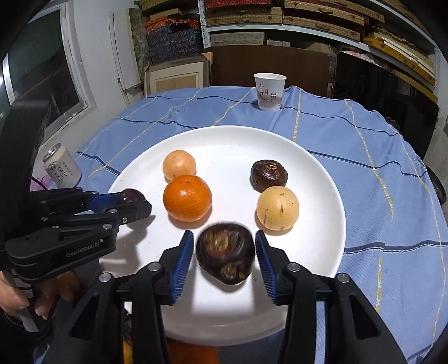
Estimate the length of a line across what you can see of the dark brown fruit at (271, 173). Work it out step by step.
Actual size ≈ 4.2 cm
Endpoints: (250, 179), (285, 170)
Size in pixels = sqrt((285 - 250)^2 + (179 - 170)^2) = 36 px
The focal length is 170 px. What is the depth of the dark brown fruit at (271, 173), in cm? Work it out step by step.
Depth = focal length * actual size / size in pixels = 170 * 4.2 / 36 = 19.8 cm
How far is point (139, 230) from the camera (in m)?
0.171
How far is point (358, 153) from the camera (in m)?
0.243
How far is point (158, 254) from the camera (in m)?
0.153
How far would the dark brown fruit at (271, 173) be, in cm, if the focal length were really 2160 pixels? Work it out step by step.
Depth = focal length * actual size / size in pixels = 2160 * 4.2 / 36 = 252.0 cm
